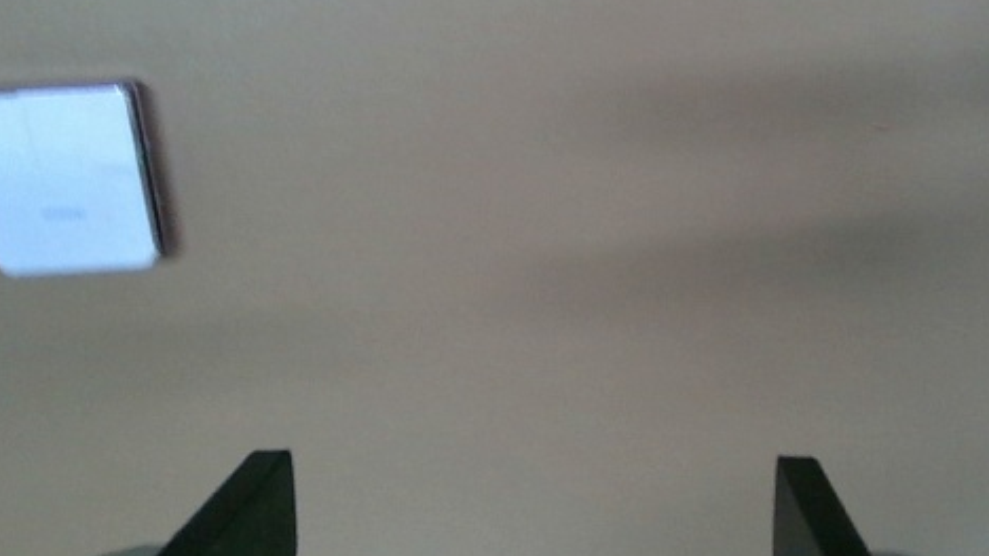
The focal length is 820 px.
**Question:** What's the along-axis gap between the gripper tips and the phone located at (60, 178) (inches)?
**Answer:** About 8.7 inches.

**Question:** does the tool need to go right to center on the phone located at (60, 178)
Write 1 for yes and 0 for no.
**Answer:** 0

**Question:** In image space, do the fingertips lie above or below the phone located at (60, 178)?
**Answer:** Below.

